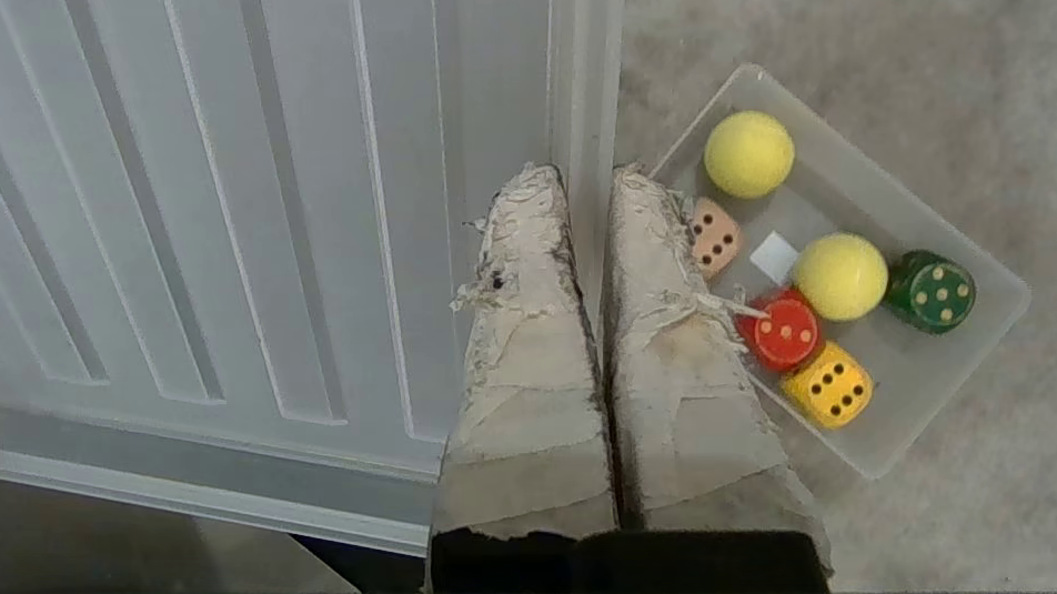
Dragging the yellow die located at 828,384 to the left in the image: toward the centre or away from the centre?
toward the centre
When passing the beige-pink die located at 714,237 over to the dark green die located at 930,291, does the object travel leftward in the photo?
no
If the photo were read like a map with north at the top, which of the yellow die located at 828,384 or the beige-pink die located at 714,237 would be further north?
the beige-pink die
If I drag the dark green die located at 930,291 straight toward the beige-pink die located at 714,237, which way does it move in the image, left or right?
left
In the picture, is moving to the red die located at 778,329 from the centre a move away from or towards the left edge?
away from
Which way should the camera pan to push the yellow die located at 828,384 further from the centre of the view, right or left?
left
